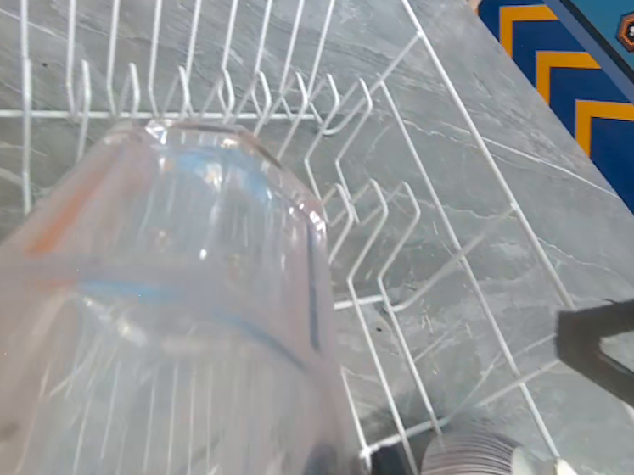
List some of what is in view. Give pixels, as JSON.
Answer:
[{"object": "clear glass tumbler", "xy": [135, 360]}]

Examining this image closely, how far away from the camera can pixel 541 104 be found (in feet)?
2.126

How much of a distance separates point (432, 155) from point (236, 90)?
0.187 meters

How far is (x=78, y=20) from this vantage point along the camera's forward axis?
1.413 feet

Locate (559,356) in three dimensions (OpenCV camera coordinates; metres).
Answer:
(0.089, 0.040, 0.209)

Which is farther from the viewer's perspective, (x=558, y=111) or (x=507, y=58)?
(x=558, y=111)

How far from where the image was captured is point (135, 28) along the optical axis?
45.0cm

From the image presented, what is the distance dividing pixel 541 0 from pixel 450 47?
180 mm

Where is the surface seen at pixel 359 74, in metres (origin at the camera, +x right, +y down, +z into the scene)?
(0.042, -0.150, 0.538)

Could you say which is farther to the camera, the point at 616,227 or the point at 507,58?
the point at 507,58

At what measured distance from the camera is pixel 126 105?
16.05 inches

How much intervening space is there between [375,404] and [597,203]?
36.4 centimetres

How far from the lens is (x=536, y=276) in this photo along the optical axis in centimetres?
49.1

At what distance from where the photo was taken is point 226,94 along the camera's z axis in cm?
45.3

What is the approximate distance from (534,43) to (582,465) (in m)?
0.513

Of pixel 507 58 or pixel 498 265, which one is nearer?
pixel 498 265

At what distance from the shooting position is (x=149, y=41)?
17.68 inches

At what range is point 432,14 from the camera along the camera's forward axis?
2.139 feet
